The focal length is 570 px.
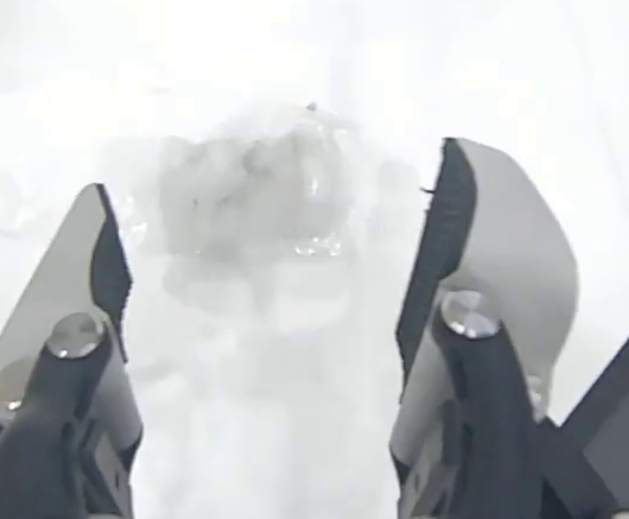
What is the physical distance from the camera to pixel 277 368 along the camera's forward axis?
0.175m

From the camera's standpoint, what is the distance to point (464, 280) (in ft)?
0.300

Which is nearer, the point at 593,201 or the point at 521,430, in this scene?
the point at 521,430

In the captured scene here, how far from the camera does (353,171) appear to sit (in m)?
0.162

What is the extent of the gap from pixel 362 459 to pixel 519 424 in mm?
116

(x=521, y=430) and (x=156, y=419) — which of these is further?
(x=156, y=419)

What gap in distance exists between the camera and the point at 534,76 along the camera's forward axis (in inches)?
6.31

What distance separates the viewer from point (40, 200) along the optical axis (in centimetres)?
15.7

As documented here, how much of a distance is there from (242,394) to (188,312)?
3.1cm

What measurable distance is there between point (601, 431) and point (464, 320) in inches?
31.08

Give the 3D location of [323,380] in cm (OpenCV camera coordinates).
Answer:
(0.0, 3.8, 17.7)

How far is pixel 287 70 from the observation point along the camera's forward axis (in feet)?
0.504

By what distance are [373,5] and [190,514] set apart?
16.2 centimetres

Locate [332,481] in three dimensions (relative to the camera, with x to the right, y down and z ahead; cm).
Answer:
(0.4, 7.1, 18.6)

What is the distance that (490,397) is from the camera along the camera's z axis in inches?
3.11

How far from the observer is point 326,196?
0.164m

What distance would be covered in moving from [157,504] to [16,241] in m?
0.091

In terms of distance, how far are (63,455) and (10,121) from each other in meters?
0.114

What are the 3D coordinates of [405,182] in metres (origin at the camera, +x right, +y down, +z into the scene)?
(0.024, -0.021, 0.165)

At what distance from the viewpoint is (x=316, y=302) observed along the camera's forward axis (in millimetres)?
171
